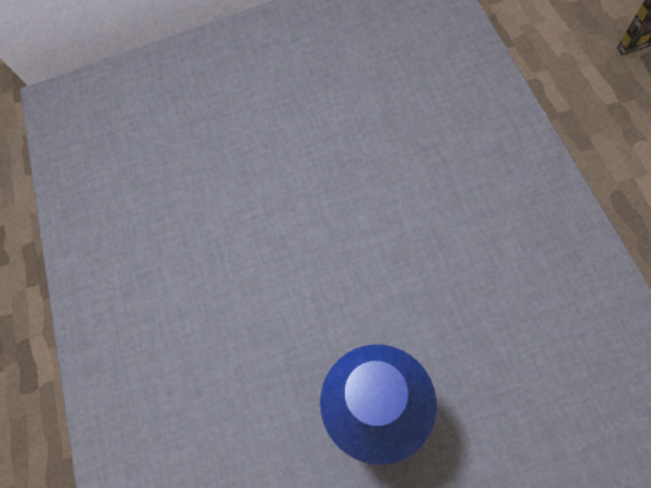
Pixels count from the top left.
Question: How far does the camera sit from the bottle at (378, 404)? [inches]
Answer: 9.5 in

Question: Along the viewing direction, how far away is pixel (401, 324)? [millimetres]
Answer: 451 mm

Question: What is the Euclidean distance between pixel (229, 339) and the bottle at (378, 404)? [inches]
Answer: 9.7 in

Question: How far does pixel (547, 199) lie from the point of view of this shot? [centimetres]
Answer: 47.9 cm

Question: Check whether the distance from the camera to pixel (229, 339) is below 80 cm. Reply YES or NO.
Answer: YES

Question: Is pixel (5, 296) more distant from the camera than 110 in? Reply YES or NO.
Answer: NO

